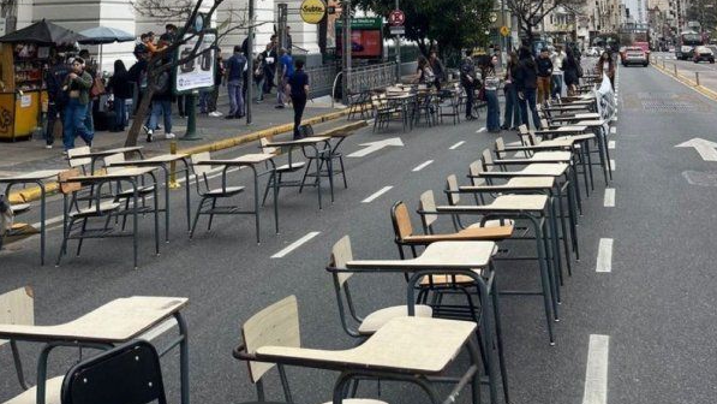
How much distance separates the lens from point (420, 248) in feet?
32.8

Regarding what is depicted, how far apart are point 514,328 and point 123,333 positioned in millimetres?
3797

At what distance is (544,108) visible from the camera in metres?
18.0

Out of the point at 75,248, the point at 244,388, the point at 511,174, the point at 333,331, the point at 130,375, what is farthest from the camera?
the point at 75,248

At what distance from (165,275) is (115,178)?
4.02 ft

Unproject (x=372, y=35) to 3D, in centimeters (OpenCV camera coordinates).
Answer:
(59, -681, 3830)

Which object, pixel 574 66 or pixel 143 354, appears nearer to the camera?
pixel 143 354

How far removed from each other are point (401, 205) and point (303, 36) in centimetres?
3353

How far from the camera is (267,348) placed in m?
3.77

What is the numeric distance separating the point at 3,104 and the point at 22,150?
177 centimetres

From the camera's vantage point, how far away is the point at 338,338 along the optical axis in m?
6.96

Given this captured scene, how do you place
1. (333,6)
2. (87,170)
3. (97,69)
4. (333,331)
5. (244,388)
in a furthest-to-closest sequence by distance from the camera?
(333,6), (97,69), (87,170), (333,331), (244,388)

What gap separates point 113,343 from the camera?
3981 millimetres

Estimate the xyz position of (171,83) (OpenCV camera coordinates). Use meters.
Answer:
(-4.06, -2.56, 20.31)

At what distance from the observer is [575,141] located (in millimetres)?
11734

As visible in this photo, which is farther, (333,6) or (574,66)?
(333,6)

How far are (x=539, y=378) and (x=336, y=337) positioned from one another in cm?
166

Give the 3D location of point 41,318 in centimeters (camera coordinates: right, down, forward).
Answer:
(-263, 96, 777)

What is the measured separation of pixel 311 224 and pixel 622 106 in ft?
68.4

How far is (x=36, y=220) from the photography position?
12.6 m

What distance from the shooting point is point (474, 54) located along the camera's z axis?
150 ft

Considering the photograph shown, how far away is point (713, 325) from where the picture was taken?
7.11 m

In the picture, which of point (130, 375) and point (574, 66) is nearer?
point (130, 375)
